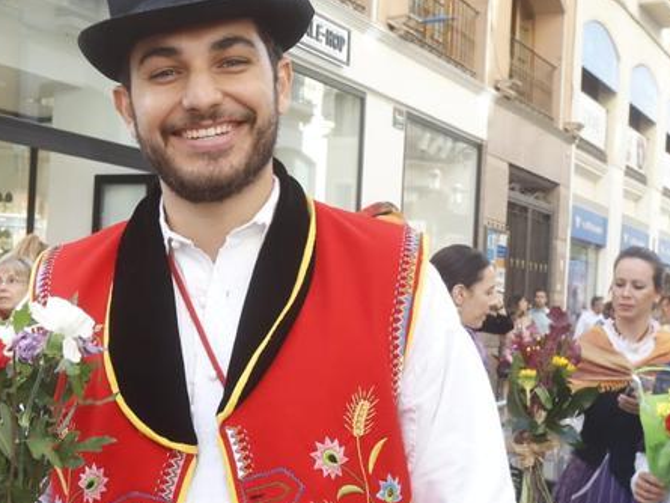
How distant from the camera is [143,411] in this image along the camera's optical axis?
1.74 m

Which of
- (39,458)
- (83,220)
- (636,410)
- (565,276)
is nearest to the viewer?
(39,458)

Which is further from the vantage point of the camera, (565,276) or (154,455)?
(565,276)

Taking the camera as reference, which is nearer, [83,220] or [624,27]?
[83,220]

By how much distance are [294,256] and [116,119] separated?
7.83 m

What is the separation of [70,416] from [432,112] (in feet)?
42.1

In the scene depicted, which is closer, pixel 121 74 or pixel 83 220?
pixel 121 74

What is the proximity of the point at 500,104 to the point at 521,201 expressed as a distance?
6.26 ft

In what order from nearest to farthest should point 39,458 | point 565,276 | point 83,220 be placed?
point 39,458 < point 83,220 < point 565,276

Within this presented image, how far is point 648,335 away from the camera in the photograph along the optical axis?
4.80m

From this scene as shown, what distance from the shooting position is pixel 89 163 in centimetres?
930

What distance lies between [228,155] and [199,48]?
0.19 meters

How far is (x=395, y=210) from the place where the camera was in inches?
187

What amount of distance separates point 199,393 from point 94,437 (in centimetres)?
20

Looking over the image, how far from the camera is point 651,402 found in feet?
12.4

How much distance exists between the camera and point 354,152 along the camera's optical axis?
498 inches

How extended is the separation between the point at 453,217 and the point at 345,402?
13.9 meters

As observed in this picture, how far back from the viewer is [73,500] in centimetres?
176

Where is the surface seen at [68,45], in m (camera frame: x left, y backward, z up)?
(2.25, -8.99, 1.73)

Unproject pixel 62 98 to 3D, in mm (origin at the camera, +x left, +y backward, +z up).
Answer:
(2278, -8886, 1273)

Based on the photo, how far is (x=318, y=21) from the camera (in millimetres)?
11512

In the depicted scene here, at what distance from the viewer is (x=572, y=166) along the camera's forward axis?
19.5 metres

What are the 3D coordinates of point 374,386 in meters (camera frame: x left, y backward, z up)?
(-0.06, -1.77, -0.22)
